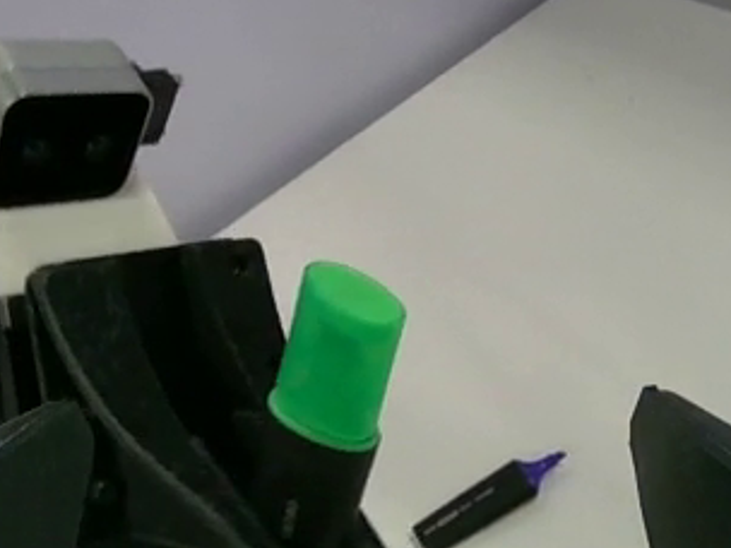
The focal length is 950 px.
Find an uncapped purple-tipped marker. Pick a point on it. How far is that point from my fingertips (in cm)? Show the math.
Where the fingertips would meet: at (358, 415), depth ≈ 14.9 cm
Uncapped purple-tipped marker: at (484, 501), depth ≈ 54.8 cm
Forward = object depth − fingertip depth = 54.8 − 14.9 = 39.9 cm
Right of the fingertips ≈ 5.9 cm
Down from the fingertips ≈ 10.1 cm
Straight-line distance = √(forward² + right² + down²) = √(39.9² + 5.9² + 10.1²) = 41.6 cm
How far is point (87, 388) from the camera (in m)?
0.234
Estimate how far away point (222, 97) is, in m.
0.796
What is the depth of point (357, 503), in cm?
22.2
